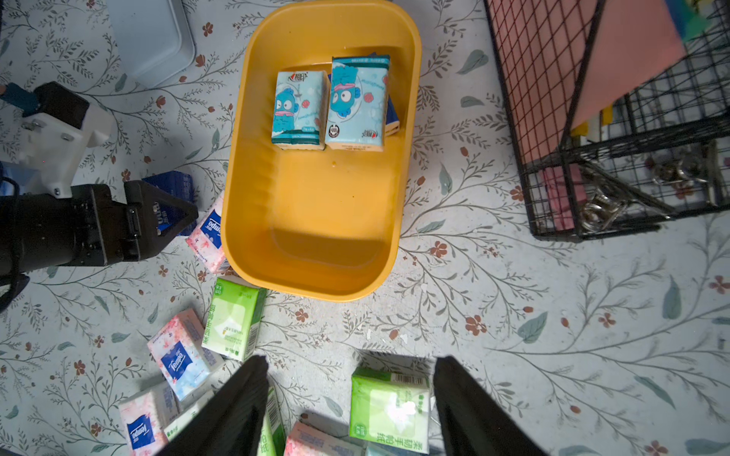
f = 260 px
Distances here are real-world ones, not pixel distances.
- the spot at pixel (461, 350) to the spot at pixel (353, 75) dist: 26.5 cm.
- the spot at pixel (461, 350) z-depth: 25.5 cm.
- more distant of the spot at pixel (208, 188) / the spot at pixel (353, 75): The spot at pixel (208, 188).
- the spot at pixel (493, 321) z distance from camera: 25.1 cm.
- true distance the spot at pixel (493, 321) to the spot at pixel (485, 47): 26.1 cm.
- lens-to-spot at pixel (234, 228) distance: 24.5 cm.
